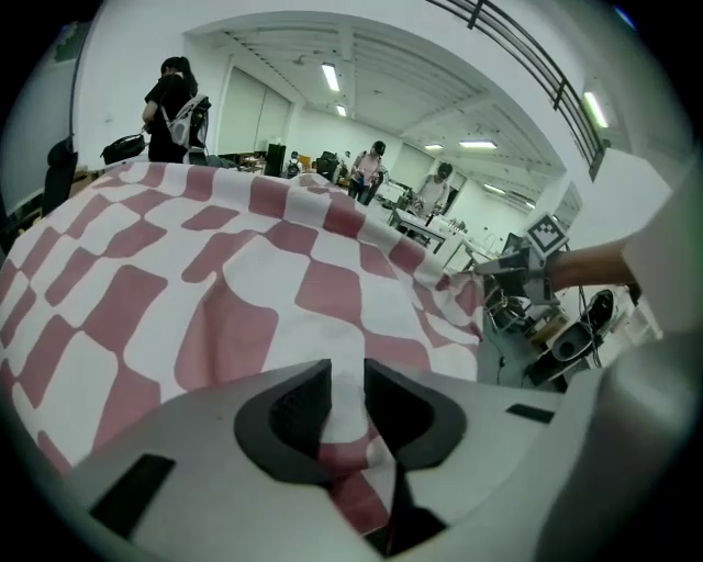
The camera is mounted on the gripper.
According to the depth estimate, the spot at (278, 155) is 4.01 m from the camera.
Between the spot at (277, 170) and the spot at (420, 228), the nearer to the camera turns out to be the spot at (420, 228).
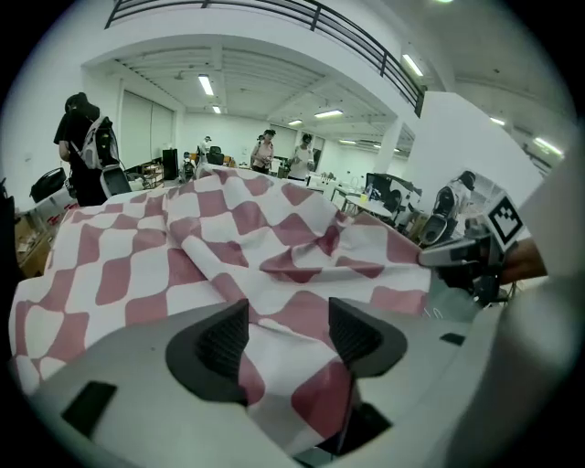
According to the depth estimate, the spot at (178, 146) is 4.06 m from the camera.
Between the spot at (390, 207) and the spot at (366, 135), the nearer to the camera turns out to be the spot at (390, 207).
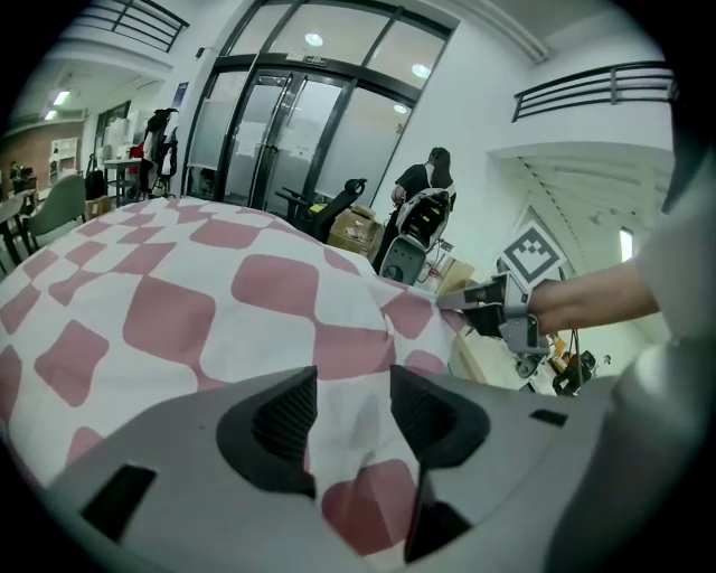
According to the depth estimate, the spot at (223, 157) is 1.93 m from the camera.
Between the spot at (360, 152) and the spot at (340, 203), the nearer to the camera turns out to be the spot at (340, 203).
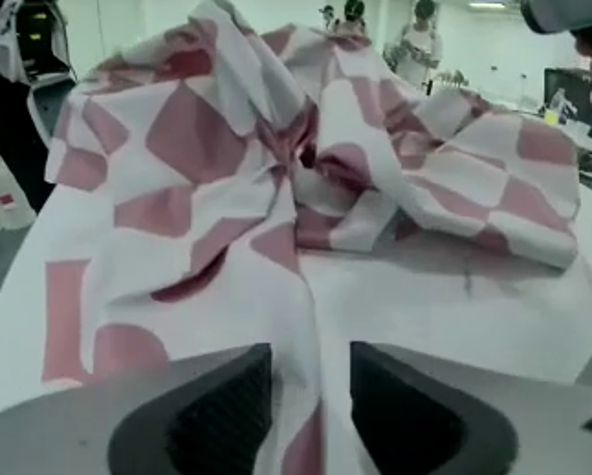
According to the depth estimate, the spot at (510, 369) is 0.14 m from the camera.
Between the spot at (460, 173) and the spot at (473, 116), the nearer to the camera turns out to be the spot at (460, 173).
